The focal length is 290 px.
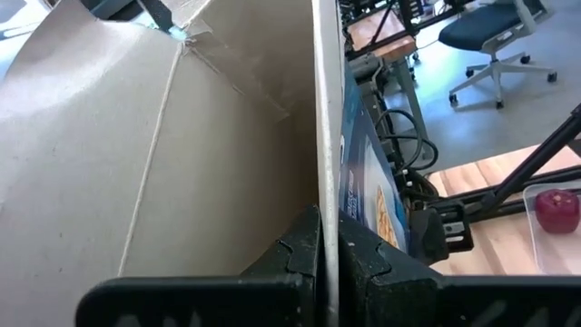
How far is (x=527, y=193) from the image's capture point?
547mm

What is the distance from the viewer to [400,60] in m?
2.002

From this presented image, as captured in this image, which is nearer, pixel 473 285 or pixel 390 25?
pixel 473 285

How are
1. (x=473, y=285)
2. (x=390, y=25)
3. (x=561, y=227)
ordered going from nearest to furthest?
(x=473, y=285) → (x=561, y=227) → (x=390, y=25)

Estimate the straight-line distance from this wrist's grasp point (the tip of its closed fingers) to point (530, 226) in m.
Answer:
0.648

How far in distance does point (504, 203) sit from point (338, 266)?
2.310 ft

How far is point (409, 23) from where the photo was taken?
1.891 metres

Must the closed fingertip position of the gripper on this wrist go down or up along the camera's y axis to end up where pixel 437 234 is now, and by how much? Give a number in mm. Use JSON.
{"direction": "down", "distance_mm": 54}

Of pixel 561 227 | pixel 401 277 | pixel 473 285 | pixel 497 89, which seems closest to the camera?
pixel 473 285

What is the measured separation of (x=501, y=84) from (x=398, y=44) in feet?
4.283

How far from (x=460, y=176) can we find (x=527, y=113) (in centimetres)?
184.4

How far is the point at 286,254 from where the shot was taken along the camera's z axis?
67 mm

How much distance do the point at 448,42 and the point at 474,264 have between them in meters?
2.314

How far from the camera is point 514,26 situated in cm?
200.6

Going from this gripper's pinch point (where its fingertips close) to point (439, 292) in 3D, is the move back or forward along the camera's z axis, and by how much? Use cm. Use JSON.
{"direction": "back", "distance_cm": 7.4}

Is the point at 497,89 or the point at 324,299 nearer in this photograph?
the point at 324,299

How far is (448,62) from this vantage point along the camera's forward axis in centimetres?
316.9

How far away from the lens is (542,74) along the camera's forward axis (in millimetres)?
2310

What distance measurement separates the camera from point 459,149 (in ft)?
6.986

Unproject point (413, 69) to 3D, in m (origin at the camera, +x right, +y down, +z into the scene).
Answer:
(1.418, -1.150, 3.455)

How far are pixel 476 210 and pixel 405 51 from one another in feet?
4.568

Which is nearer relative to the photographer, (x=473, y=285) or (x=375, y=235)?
(x=473, y=285)

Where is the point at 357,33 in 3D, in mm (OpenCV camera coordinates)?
(460, -963, 2109)

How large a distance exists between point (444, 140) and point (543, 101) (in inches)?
27.51

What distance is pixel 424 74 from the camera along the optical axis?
3.255 meters

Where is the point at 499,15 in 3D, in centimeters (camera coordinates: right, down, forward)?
(149.7, -109.5, 210.8)

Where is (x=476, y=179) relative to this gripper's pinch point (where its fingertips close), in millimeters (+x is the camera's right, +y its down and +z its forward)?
(448, 12, 622)
